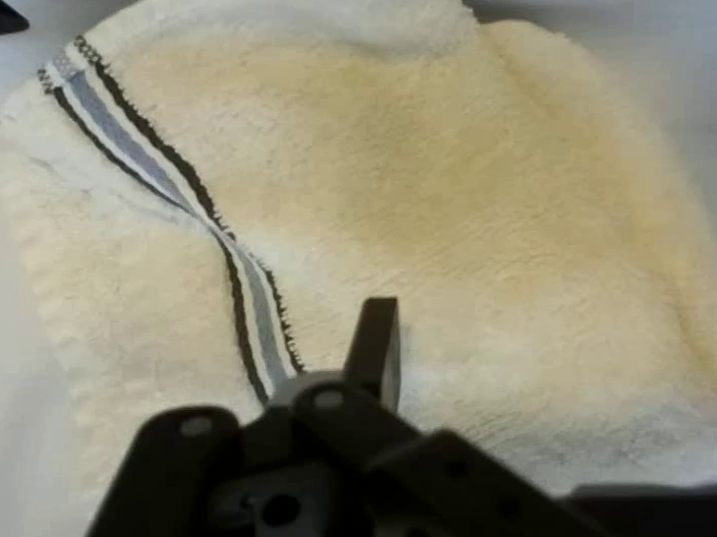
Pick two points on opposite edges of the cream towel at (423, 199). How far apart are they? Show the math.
Actual span ≈ 20.3 cm
Edges: (6, 214), (697, 190)
Span in the image = √((697 - 6)² + (214 - 190)²) = 691 px
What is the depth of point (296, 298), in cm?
18.5
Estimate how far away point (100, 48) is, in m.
0.180
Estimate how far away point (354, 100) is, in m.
0.188
